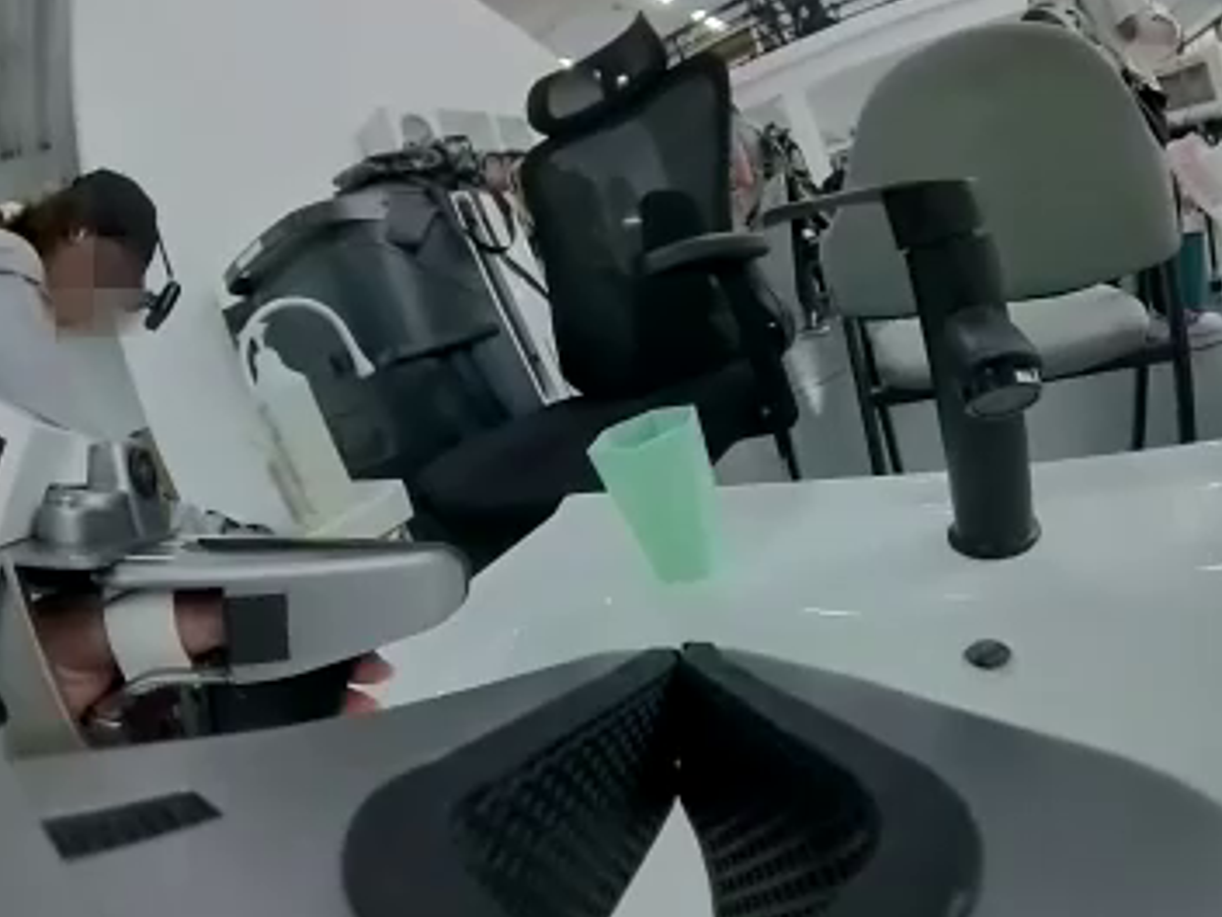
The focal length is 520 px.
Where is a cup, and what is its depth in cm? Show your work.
Pixel: (654, 463)
Opposite edges: (620, 510), (713, 485)
Size in pixels = sqrt((713 - 620)^2 + (510 - 485)^2) = 96 px
Actual size: about 5.6 cm
Distance from the camera = focal length * actual size / size in pixels = 520 * 5.6 / 96 = 30.3 cm
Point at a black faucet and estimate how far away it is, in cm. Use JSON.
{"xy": [984, 369], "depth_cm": 14.1}
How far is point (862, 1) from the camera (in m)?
4.62
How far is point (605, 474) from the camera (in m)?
0.29
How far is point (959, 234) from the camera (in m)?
0.20
